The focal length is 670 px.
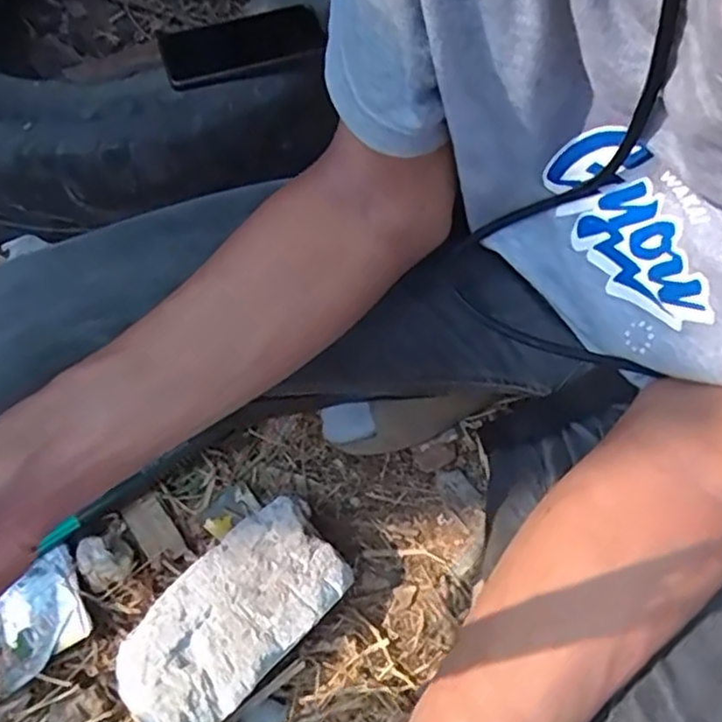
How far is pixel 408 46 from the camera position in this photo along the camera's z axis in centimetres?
27.7

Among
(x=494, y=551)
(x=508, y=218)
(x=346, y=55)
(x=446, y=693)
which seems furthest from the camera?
(x=494, y=551)

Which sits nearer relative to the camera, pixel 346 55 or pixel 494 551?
pixel 346 55

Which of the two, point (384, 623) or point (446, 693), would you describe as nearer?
point (446, 693)

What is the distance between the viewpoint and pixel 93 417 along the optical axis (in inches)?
11.48

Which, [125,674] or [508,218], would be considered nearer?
[508,218]

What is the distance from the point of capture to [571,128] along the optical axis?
318mm

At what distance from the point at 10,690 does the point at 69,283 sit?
38.5 cm

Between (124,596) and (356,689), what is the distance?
0.220 meters

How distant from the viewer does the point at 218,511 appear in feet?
2.056

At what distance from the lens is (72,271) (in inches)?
14.41

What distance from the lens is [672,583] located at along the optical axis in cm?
28.4

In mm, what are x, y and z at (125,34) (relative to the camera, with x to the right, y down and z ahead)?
(-332, -460, 935)

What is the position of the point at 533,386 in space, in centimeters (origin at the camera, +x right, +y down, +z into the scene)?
(11.7, 1.7, 45.7)

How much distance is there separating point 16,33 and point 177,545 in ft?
2.301

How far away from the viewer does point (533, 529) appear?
31.3 cm

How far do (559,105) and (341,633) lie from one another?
0.470 m

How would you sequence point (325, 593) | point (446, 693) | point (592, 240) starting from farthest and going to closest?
point (325, 593) > point (592, 240) > point (446, 693)

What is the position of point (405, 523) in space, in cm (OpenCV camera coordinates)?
(4.2, 15.5, 63.7)

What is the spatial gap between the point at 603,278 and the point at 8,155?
53.9 centimetres

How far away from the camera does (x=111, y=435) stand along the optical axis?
296 millimetres

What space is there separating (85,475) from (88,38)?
0.872 metres

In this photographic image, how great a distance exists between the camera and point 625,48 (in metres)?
0.245
